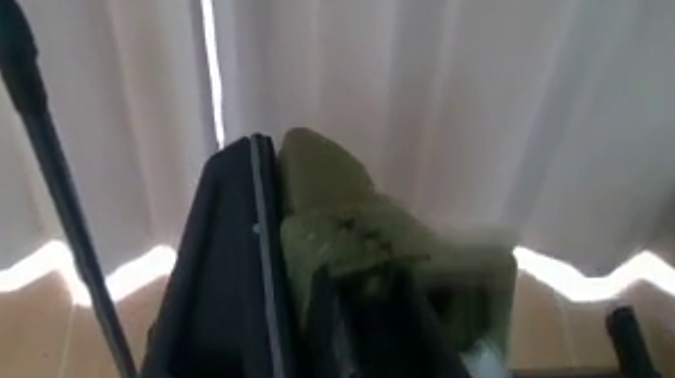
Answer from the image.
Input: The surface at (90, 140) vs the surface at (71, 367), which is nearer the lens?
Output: the surface at (90, 140)
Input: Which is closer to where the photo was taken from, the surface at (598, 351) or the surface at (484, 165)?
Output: the surface at (484, 165)
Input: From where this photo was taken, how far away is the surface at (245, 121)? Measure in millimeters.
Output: 993 millimetres
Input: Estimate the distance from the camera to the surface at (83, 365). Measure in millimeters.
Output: 1171 millimetres
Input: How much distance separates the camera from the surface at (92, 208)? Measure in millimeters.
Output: 1119 millimetres
